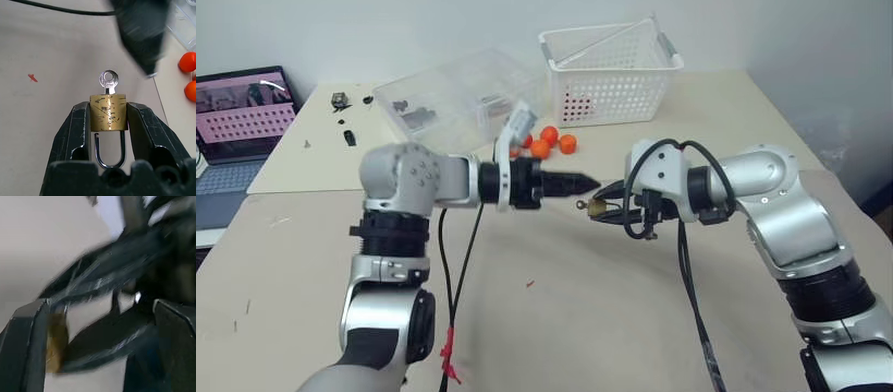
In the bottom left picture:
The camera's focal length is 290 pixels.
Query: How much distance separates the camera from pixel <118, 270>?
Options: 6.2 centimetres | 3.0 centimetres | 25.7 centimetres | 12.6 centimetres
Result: 12.6 centimetres
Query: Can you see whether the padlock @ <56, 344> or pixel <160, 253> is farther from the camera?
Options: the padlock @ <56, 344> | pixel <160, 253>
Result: pixel <160, 253>
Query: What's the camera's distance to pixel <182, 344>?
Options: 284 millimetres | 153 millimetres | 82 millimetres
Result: 82 millimetres
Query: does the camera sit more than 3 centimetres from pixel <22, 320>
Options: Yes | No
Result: Yes
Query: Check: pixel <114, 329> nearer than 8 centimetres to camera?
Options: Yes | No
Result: No
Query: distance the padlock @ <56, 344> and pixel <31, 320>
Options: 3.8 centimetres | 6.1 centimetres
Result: 3.8 centimetres
